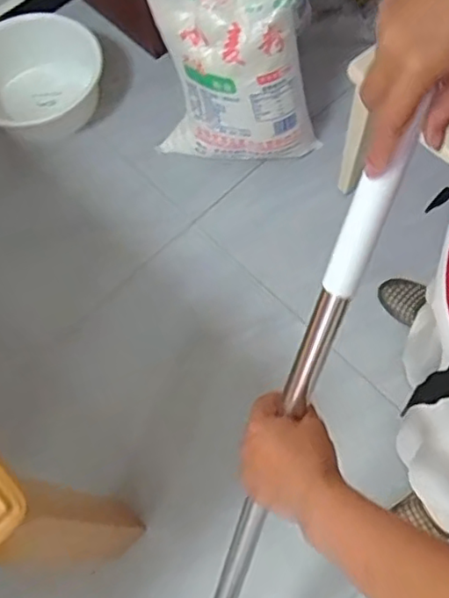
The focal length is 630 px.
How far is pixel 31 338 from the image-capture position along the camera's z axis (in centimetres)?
145.9

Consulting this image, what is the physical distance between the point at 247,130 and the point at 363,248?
105.5cm

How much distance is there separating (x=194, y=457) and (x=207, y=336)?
0.860 ft

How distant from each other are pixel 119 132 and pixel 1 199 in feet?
1.13

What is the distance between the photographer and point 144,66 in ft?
5.79

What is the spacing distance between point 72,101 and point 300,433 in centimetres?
143.9

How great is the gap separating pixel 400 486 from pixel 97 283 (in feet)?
2.69

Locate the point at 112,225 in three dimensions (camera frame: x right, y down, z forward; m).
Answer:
(-0.278, -0.190, 1.603)

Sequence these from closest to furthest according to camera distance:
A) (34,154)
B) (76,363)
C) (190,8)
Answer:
(190,8) < (76,363) < (34,154)

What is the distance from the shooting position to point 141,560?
127.1 centimetres

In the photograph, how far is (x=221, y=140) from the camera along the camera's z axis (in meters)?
1.49

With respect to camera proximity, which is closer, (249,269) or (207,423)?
(207,423)

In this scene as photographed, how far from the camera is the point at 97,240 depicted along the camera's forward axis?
5.206 ft

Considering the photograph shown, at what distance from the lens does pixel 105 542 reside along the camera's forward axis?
1255 millimetres

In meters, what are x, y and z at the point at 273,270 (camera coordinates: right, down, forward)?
(0.118, -0.072, 1.489)

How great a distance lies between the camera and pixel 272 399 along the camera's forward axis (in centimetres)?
58.8

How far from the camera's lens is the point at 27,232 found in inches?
62.71

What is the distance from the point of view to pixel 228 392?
4.535 feet

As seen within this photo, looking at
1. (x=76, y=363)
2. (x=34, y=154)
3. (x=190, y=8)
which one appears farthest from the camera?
(x=34, y=154)

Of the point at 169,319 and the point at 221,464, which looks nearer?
the point at 221,464

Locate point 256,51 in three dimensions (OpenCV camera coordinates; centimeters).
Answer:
(6.5, -52.1, 127.3)

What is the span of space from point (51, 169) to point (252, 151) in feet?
1.78

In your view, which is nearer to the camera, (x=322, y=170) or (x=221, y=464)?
(x=221, y=464)
